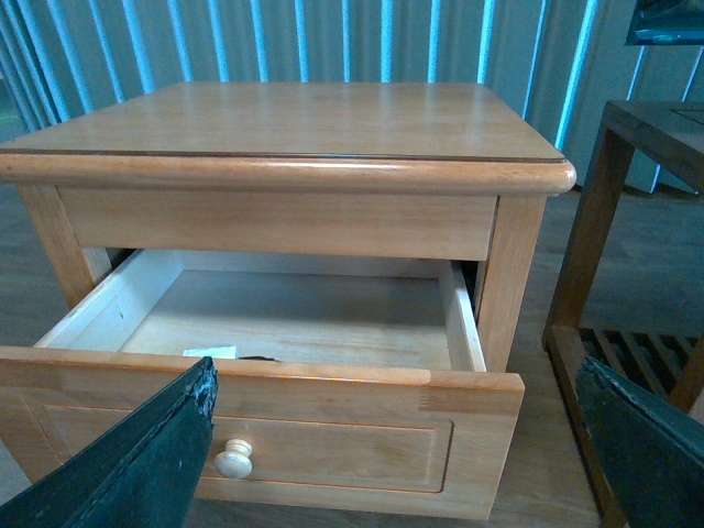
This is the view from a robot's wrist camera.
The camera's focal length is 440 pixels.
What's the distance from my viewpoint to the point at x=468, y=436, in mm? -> I'd estimate 282 mm.
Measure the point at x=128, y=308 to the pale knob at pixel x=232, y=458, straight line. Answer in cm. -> They're about 24.0 cm apart.
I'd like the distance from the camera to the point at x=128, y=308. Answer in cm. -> It's about 45.3 cm away.
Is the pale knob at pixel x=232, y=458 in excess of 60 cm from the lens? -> No.
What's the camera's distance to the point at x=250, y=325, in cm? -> The camera is 48.0 cm from the point at x=250, y=325.
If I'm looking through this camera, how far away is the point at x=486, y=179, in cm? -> Approximately 32.7 cm.
